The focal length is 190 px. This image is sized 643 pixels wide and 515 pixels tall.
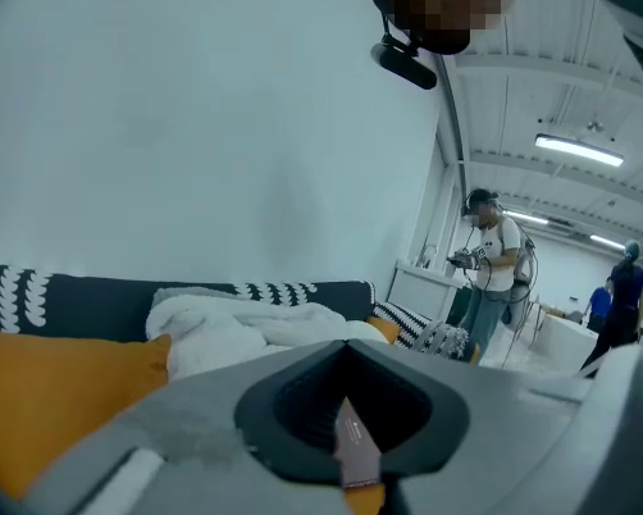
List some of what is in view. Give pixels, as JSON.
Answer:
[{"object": "book", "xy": [355, 451]}]

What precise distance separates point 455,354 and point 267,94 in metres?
1.156

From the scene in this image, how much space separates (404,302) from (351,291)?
64.1cm

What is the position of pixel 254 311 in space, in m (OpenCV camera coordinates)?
(-0.149, 0.121, 0.417)

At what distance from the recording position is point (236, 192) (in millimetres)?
442

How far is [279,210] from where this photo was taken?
21.60 inches

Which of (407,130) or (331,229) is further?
(407,130)

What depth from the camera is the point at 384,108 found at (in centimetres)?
75.9

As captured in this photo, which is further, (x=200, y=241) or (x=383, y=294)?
(x=383, y=294)

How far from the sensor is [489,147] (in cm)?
196.7

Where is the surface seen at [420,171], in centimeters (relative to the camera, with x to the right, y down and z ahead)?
(75.7, -66.4, 128.6)

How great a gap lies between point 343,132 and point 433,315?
1.212 m

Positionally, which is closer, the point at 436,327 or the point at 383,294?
the point at 436,327

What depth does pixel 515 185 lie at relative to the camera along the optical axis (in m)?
2.416

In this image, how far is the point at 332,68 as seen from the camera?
1.614 feet

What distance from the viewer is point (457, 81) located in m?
1.114

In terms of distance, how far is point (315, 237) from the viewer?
683mm

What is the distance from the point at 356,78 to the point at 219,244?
2.563 ft
